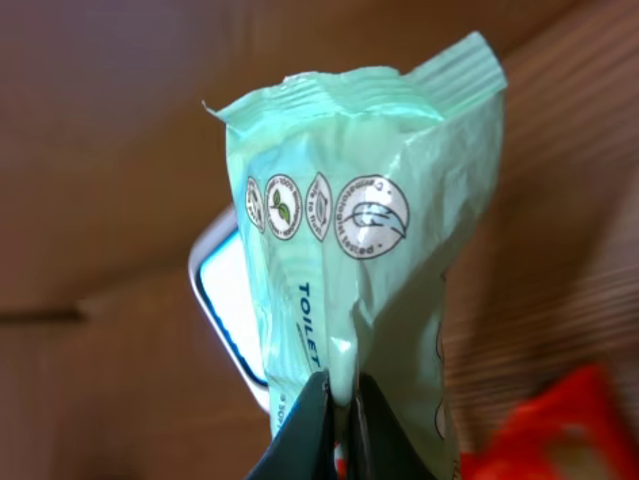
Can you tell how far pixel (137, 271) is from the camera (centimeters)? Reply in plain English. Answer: Pixel (137, 271) sits about 51.4 cm away.
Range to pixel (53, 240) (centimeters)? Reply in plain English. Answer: The depth is 38.0 cm.
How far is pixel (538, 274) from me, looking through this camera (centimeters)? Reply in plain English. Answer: I'd estimate 20.5 cm.
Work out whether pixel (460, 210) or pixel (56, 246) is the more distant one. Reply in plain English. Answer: Pixel (56, 246) sits farther back.
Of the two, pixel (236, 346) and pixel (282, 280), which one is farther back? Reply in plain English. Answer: Pixel (236, 346), it's more distant.
